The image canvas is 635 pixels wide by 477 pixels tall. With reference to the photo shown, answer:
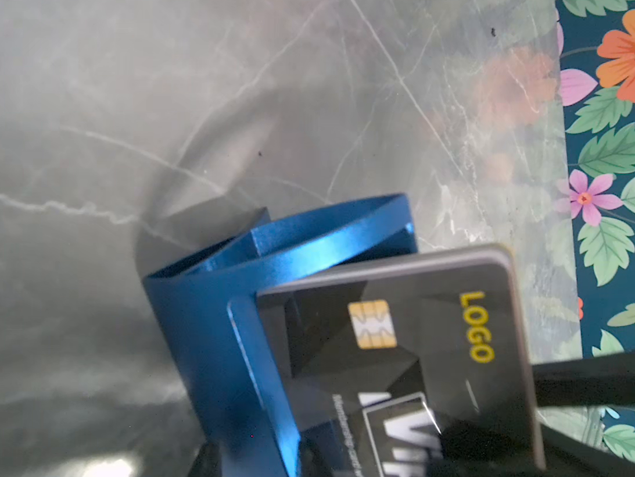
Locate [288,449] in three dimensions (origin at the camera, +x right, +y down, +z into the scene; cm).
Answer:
(-0.7, 4.4, 8.6)

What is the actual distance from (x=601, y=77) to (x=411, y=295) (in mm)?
503

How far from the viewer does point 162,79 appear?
0.090 meters

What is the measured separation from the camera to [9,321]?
6.5 centimetres

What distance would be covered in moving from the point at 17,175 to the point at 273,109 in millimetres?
72

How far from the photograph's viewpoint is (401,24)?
17.9 cm

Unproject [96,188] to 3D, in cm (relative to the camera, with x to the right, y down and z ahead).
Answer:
(-4.8, -1.0, 7.7)

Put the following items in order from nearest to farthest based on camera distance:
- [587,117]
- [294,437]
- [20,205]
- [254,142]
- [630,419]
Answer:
[20,205]
[294,437]
[254,142]
[587,117]
[630,419]

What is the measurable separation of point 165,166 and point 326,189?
0.060 meters

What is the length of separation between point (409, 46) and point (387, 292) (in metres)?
0.141

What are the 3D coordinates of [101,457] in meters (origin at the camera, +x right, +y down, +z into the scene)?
(-0.046, 0.044, 0.077)

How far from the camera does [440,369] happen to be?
84 mm

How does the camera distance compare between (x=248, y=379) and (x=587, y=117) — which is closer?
(x=248, y=379)

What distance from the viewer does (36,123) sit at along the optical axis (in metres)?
0.069

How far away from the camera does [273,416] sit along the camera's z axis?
8.2 cm

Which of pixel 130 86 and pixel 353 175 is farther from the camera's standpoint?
pixel 353 175

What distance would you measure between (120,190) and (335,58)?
0.093m

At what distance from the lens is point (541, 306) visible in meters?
0.336

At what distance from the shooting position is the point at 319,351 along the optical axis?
0.086 m

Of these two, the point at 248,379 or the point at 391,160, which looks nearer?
the point at 248,379

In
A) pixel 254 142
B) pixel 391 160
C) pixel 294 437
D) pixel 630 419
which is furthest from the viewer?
pixel 630 419

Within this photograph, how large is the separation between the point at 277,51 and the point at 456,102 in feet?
0.445

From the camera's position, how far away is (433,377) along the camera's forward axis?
0.085 m
